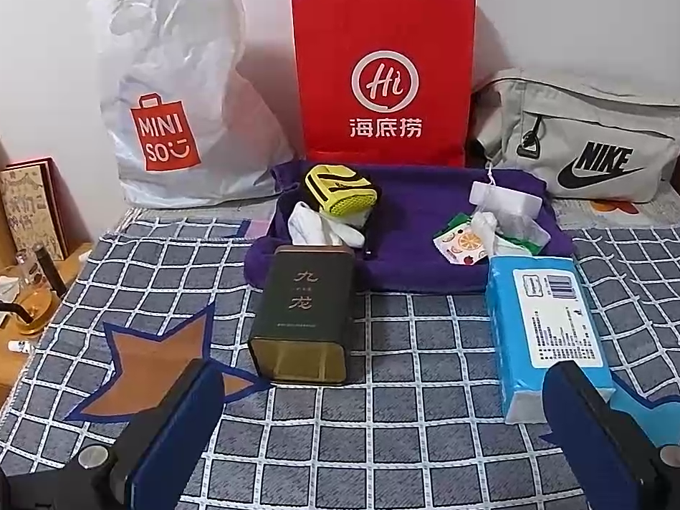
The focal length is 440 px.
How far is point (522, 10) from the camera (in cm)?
58.3
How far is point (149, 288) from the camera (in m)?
0.456
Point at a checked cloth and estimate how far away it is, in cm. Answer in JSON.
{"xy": [390, 464], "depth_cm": 31.1}
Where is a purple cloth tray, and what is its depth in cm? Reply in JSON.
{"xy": [419, 213], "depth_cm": 56.7}
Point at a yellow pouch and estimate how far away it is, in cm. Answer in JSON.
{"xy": [340, 190], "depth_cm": 48.6}
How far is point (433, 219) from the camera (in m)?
0.557
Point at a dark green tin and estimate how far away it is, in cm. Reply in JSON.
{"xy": [304, 317], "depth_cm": 35.0}
